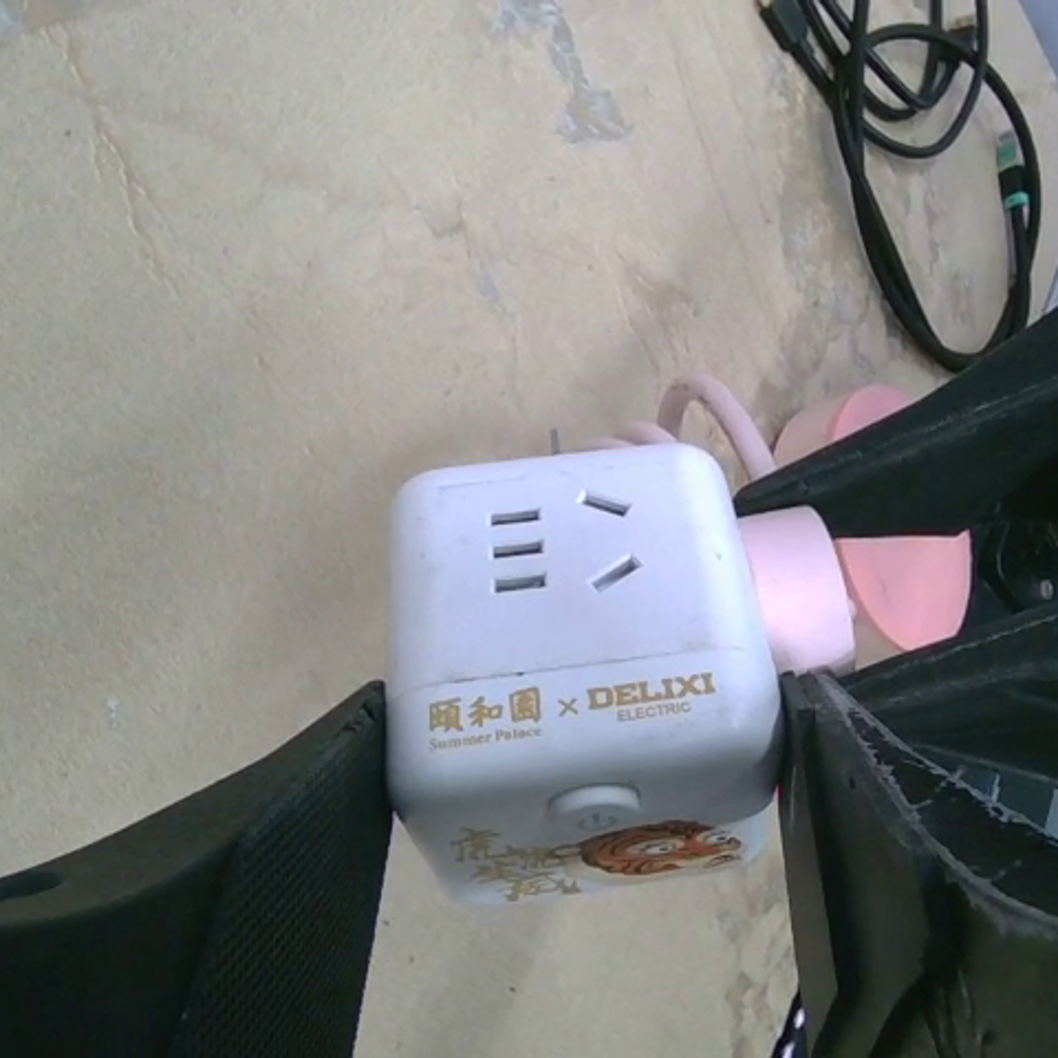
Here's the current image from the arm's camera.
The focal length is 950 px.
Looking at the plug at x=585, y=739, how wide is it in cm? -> ~5.4 cm
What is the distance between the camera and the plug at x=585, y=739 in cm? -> ~12.8 cm
